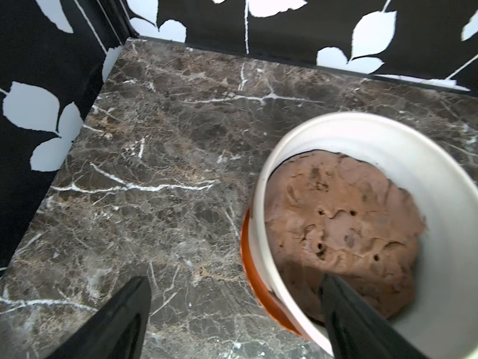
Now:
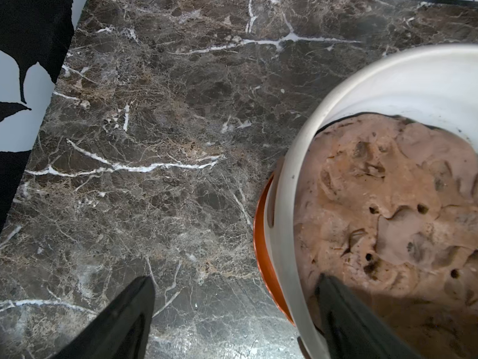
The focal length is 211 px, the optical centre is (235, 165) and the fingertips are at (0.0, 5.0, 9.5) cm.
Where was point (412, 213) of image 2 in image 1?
[346, 214]
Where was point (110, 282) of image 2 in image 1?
[116, 283]
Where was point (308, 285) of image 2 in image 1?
[278, 261]
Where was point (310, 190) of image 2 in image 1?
[278, 197]
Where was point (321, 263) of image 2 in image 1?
[286, 248]
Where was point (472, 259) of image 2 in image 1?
[387, 247]
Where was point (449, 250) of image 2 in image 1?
[371, 241]
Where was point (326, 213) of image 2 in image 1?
[289, 213]
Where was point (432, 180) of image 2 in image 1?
[360, 194]
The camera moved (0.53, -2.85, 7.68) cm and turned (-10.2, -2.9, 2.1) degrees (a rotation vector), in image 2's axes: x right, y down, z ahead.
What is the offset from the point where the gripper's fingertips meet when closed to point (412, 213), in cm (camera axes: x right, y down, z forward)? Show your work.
Same point in image 1: (346, 214)
Lens distortion: small
With the camera's turn undone = (346, 214) rotated by (10.2, 2.9, -2.1) degrees = (358, 172)
Parallax in x = 358 - 412 = -54 px
Pixels from centre = 358 - 235 = 123 px
Depth = (focal length · move right - pixels from centre · move ahead) / parallax = (211 · 0.53 - 123 · 7.68) / (-54) = (111.83 - 944.64) / (-54) = -832.81 / (-54) = 15.4 cm
Right of the camera ≈ 13.0 cm
Down from the camera ≈ 3.2 cm
From the fingertips = (right, down, depth) - fingertips = (13.0, 3.2, 15.4) - (0.0, 5.0, 9.5) = (13.0, -1.8, 5.9) cm
If I closed now, would that point be between the fingertips? no
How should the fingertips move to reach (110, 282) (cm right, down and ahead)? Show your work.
Same point in image 1: (116, 283)
Lens distortion: small
With the camera's turn undone = (116, 283) rotated by (10.2, 2.9, -2.1) degrees = (141, 239)
Parallax in y = 239 - 282 = -43 px
Pixels from centre = 239 - 165 = 74 px
Depth = (focal length · move down - pixels from centre · move ahead) / parallax = (211 · (-2.85) - 74 · 7.68) / (-43) = (-601.35 - 568.32) / (-43) = -1169.67 / (-43) = 27.2 cm
Right of the camera ≈ -16.0 cm
Down from the camera ≈ 14.1 cm
From the fingertips = (right, down, depth) - fingertips = (-16.0, 14.1, 27.2) - (0.0, 5.0, 9.5) = (-16.0, 9.1, 17.7) cm
If I closed now, would that point be between the fingertips? no
